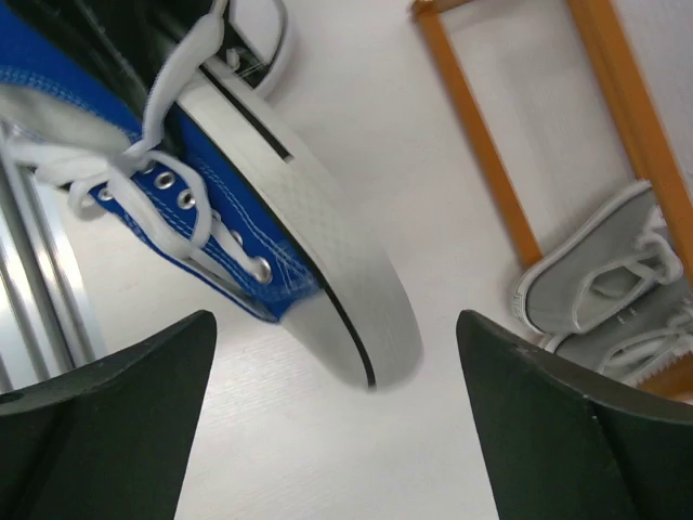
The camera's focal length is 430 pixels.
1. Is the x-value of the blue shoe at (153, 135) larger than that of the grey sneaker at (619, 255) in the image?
no
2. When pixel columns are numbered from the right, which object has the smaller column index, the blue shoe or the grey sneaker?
the grey sneaker
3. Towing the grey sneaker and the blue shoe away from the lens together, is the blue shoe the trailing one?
yes
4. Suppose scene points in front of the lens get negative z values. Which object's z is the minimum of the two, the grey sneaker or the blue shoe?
the grey sneaker
